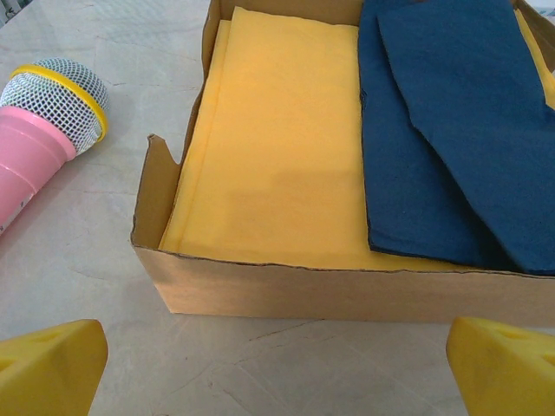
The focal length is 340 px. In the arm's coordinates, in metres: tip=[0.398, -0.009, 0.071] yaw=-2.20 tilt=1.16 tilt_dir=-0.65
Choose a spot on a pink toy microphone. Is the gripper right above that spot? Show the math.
Pink toy microphone: at (43, 130)
Spot straight below the gripper: (269, 385)
Error right in the image ≈ -0.114 m
Error up in the image ≈ 0.107 m
Image right, in the arm's axes = (cos(yaw), sin(yaw)) = (cos(-2.20), sin(-2.20)) = (-0.589, -0.808)
Image up, in the arm's axes = (-sin(yaw), cos(yaw)) = (0.808, -0.589)
Move = error right · image right + error up · image up = -0.114 · (-0.589, -0.808) + 0.107 · (0.808, -0.589) = (0.154, 0.029) m
Goal = tip + move = (0.398, -0.009) + (0.154, 0.029) = (0.552, 0.020) m
Distance to move = √(0.154² + 0.029²) = 0.157 m
Lined up (within 0.02 m)? 0.157 ≥ 0.02, so no
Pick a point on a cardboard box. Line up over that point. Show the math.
Cardboard box: at (347, 285)
Spot straight below the gripper: (269, 385)
Error right in the image ≈ 0.024 m
Error up in the image ≈ 0.020 m
Image right, in the arm's axes = (cos(yaw), sin(yaw)) = (cos(-2.20), sin(-2.20)) = (-0.589, -0.808)
Image up, in the arm's axes = (-sin(yaw), cos(yaw)) = (0.808, -0.589)
Move = error right · image right + error up · image up = 0.024 · (-0.589, -0.808) + 0.020 · (0.808, -0.589) = (0.002, -0.031) m
Goal = tip + move = (0.398, -0.009) + (0.002, -0.031) = (0.400, -0.040) m
Distance to move = √(0.002² + (-0.031)²) = 0.031 m
Lined up before the move (within 0.02 m)? 0.031 ≥ 0.02, so no
